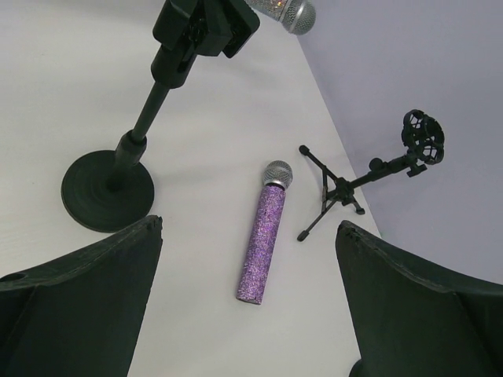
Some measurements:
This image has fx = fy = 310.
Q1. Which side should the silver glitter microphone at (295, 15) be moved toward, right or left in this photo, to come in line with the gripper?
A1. left

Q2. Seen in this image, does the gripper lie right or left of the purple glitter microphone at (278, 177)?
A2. left

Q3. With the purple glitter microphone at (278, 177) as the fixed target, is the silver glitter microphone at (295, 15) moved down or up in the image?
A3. down

